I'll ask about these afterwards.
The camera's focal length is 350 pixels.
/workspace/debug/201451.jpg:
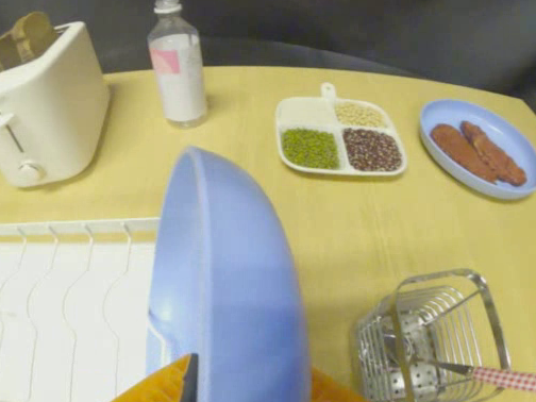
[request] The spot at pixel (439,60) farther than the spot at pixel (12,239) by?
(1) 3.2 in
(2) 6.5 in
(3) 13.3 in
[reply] (3)
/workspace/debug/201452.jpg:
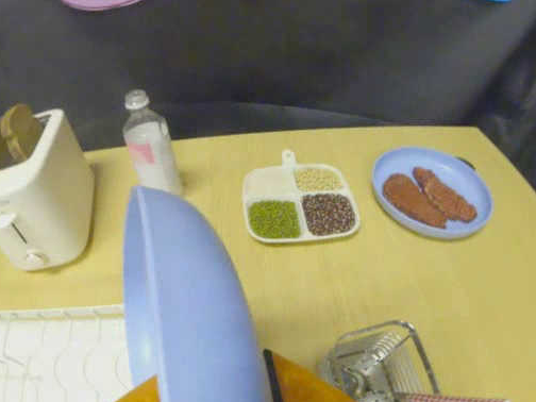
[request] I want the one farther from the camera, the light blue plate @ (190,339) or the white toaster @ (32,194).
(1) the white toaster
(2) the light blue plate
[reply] (1)
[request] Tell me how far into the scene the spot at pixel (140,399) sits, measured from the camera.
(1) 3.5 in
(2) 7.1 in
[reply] (1)
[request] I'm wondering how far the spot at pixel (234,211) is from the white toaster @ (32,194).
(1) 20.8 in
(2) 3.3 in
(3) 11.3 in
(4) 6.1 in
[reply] (3)
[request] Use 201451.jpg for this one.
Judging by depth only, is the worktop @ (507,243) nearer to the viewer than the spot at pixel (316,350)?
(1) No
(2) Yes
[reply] (1)
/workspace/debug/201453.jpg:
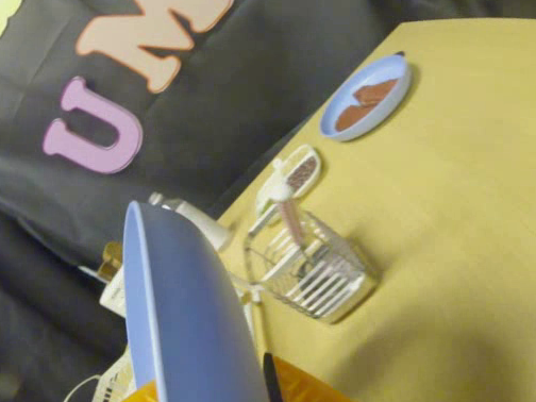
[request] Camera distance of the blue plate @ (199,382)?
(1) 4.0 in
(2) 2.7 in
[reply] (2)
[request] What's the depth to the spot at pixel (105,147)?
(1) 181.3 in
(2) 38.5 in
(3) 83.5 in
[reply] (2)
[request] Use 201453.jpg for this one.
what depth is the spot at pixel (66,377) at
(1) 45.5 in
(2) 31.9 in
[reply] (2)
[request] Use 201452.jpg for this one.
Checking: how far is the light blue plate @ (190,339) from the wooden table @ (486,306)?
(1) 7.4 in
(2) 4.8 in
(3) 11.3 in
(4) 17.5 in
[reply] (4)
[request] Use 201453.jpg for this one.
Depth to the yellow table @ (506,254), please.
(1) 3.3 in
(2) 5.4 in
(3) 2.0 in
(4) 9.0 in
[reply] (4)
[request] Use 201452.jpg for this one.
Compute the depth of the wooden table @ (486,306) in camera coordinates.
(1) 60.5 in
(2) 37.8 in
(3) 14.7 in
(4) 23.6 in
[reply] (3)
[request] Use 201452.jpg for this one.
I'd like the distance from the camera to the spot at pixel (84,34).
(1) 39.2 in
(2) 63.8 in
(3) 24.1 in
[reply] (3)
